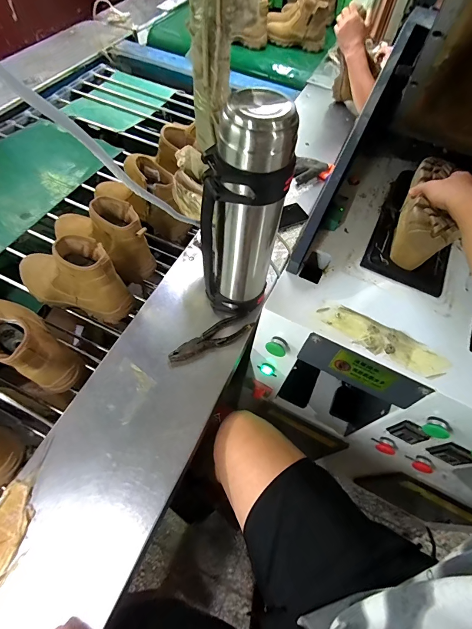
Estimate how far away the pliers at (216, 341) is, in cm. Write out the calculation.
Edge pixels: (170, 363), (247, 315)
Physical span parallel to the image plane: about 18.3 cm
Apparent span = sqrt((247 - 170)^2 + (363 - 315)^2) = 91 px
Focal length: about 320 px
Distance = focal length * physical span / apparent span = 320 * 18.3 / 91 = 64.4 cm
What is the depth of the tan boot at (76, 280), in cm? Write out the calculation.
Edge pixels: (21, 279), (122, 280)
Physical span parallel to the image plane: about 20.8 cm
Apparent span = sqrt((122 - 21)^2 + (280 - 279)^2) = 101 px
Distance = focal length * physical span / apparent span = 320 * 20.8 / 101 = 65.9 cm
